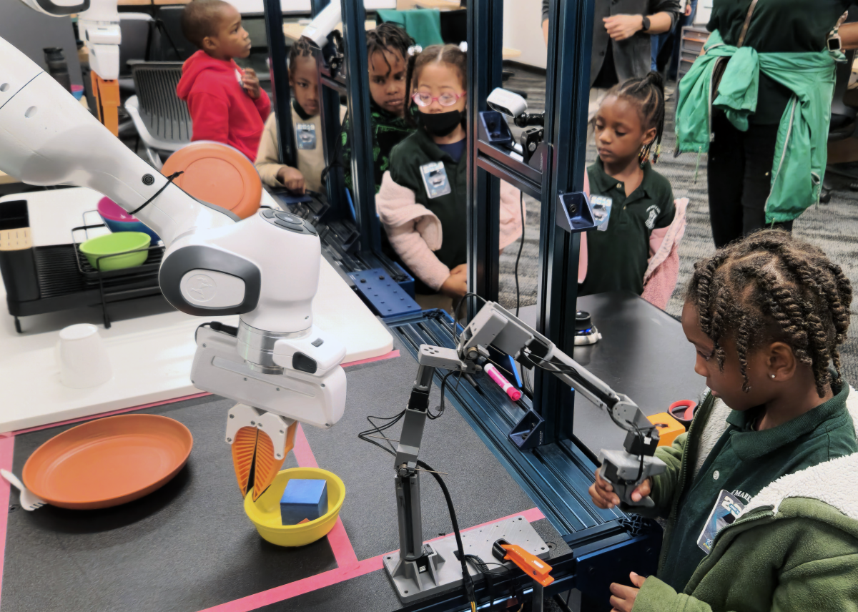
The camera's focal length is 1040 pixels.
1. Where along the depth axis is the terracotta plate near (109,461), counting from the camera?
4.7 feet.
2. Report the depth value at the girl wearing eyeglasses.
7.2 feet.
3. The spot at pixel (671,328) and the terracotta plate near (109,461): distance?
3.1 feet.
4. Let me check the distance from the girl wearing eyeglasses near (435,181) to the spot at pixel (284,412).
3.3 feet.
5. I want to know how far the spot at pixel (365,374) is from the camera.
5.5 feet.
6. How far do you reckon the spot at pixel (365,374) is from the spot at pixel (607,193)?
2.2 feet.
